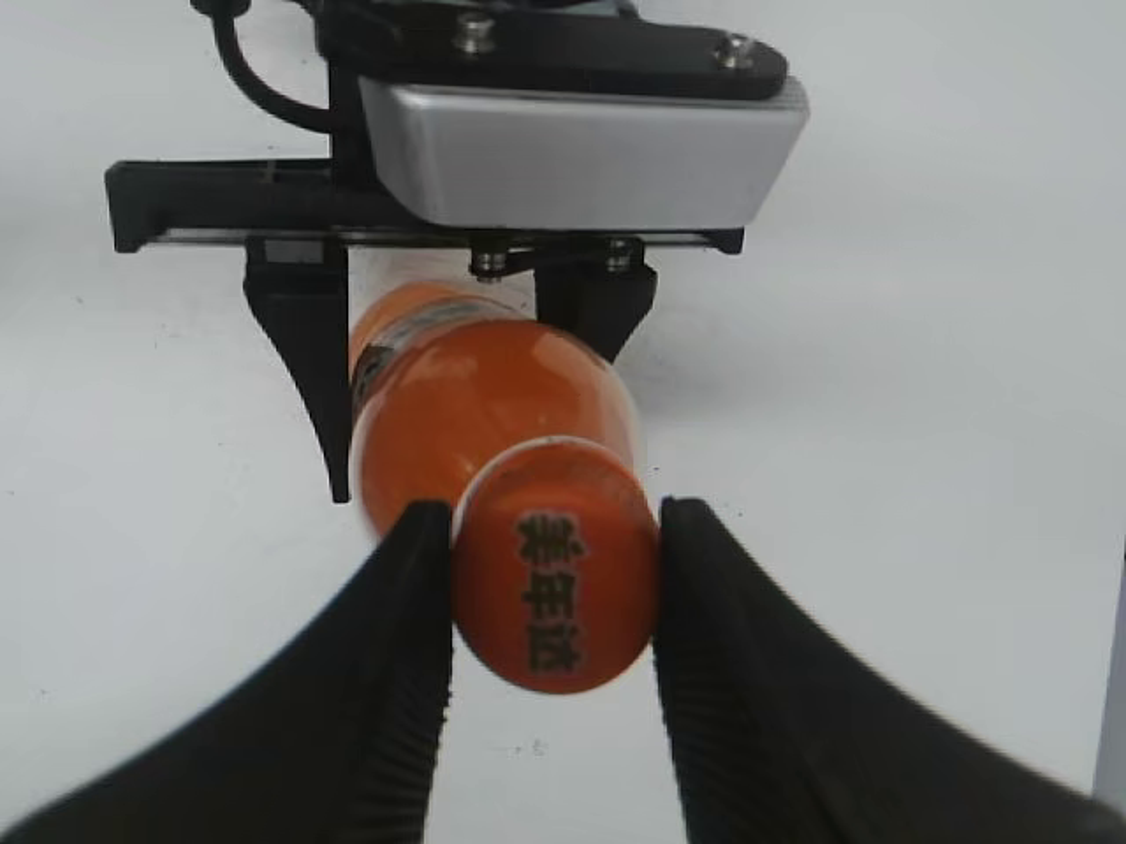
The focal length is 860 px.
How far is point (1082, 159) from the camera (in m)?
0.407
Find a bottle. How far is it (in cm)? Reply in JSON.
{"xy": [489, 414], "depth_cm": 14.9}
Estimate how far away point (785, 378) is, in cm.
38.6
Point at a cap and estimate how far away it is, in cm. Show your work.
Location: (556, 572)
Edge pixels: (555, 440), (555, 691)
Size in pixels = 691 - 440 = 251 px
Real size ≈ 3.3 cm
Depth = focal length * real size / size in pixels = 860 * 3.3 / 251 = 11.3 cm
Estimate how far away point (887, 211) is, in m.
0.386
